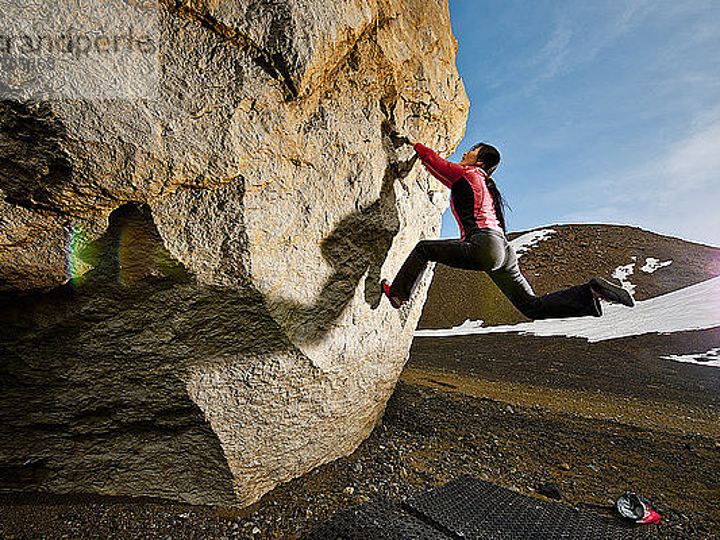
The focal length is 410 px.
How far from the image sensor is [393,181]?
3980 mm

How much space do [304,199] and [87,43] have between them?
1529 mm

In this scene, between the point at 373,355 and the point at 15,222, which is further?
the point at 373,355

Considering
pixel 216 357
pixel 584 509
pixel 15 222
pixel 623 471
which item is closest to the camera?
pixel 15 222

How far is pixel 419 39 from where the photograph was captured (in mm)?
4034

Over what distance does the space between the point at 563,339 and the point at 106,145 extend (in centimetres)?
1886

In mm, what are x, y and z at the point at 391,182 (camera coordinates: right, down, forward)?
(299, -841, 3937)

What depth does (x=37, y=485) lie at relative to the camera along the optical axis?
3235 mm

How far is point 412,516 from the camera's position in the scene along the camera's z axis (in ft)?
10.7

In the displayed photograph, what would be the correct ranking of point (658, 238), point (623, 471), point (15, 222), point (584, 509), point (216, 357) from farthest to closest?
point (658, 238)
point (623, 471)
point (584, 509)
point (216, 357)
point (15, 222)

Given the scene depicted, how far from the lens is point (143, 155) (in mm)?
2256

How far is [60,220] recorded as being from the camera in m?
2.35

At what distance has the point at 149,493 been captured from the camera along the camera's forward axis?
3304 millimetres

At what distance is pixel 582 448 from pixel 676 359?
37.3 feet

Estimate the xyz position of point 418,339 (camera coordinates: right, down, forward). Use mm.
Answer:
(2758, 3303, 19387)

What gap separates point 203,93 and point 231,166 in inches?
17.4

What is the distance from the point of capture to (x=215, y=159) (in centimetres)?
249

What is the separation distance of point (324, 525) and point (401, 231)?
8.63 feet

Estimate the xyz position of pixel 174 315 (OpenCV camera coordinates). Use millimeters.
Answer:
(-1254, 306, 2768)

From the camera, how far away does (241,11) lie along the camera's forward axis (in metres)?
2.45

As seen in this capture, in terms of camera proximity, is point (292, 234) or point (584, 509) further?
point (584, 509)

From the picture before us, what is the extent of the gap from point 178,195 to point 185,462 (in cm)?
215

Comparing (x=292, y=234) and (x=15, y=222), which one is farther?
(x=292, y=234)
